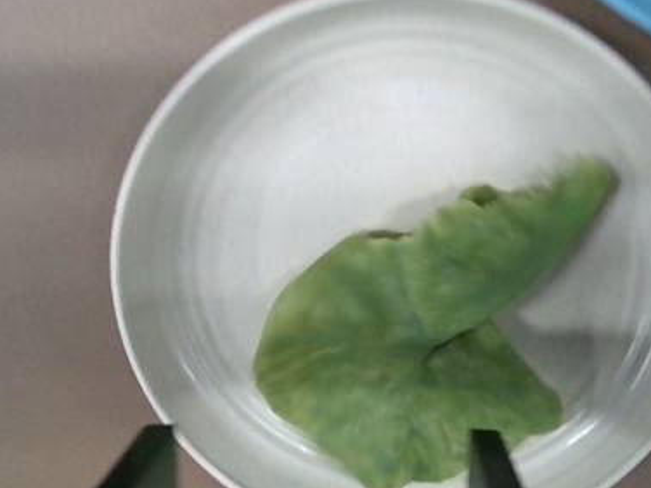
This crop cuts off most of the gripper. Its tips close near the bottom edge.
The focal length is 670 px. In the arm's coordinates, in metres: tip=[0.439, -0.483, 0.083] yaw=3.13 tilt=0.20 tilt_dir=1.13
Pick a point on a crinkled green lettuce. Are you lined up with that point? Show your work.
Crinkled green lettuce: at (383, 357)
Spot straight below the gripper: (352, 338)
Offset right in the image ≈ 0.011 m
Offset up in the image ≈ -0.007 m
Image right, in the arm's axes = (cos(yaw), sin(yaw)) = (cos(3.13), sin(3.13)) = (-1.000, 0.012)
Image up, in the arm's axes = (-sin(yaw), cos(yaw)) = (-0.012, -1.000)
Move = offset right · image right + offset up · image up = 0.011 · (-1.000, 0.012) + (-0.007) · (-0.012, -1.000) = (-0.011, 0.007) m
New position = tip + move = (0.439, -0.483) + (-0.011, 0.007) = (0.428, -0.476) m
Length of the move = √((-0.011)² + 0.007²) = 0.013 m
Lined up (within 0.02 m)? 0.013 < 0.02, so yes
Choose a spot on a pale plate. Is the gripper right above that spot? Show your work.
Pale plate: at (348, 111)
Spot straight below the gripper: (352, 338)
Offset right in the image ≈ 0.001 m
Offset up in the image ≈ 0.080 m
Image right, in the arm's axes = (cos(yaw), sin(yaw)) = (cos(3.13), sin(3.13)) = (-1.000, 0.012)
Image up, in the arm's axes = (-sin(yaw), cos(yaw)) = (-0.012, -1.000)
Move = offset right · image right + offset up · image up = 0.001 · (-1.000, 0.012) + 0.080 · (-0.012, -1.000) = (-0.002, -0.080) m
New position = tip + move = (0.439, -0.483) + (-0.002, -0.080) = (0.437, -0.563) m
Length of the move = √((-0.002)² + (-0.080)²) = 0.080 m
Lined up (within 0.02 m)? 0.080 ≥ 0.02, so no
